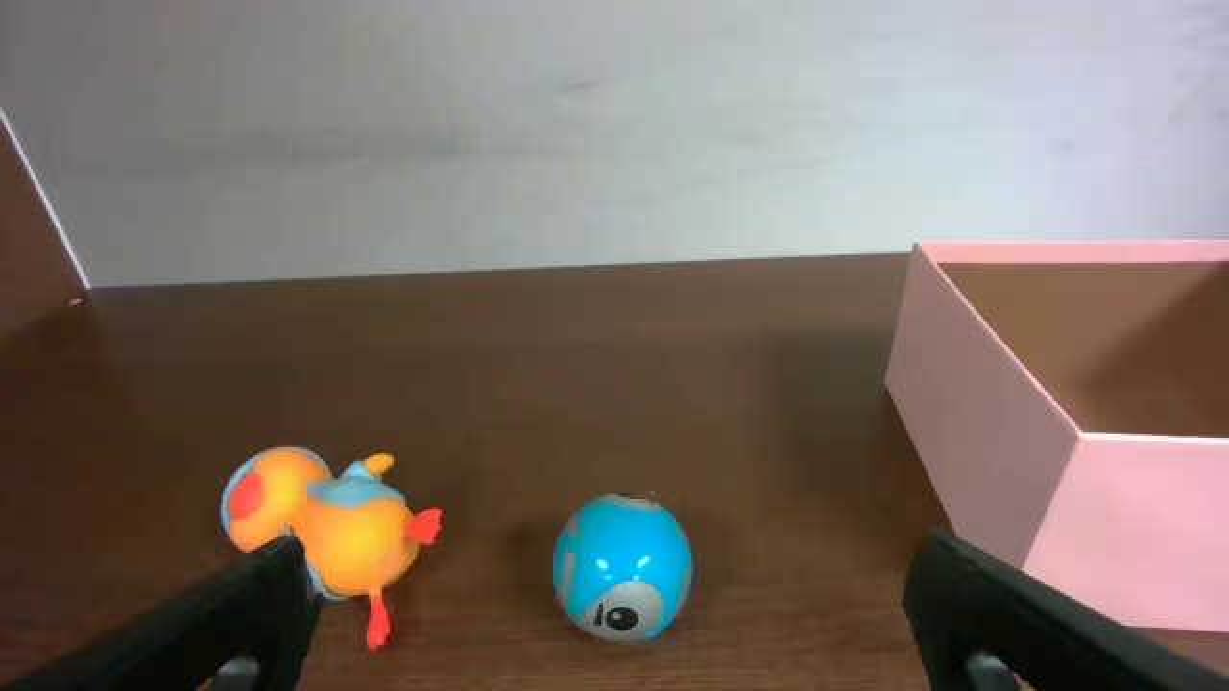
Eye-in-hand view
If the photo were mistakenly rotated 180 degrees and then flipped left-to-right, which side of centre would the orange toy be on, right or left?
left
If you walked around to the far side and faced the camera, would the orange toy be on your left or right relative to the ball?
right
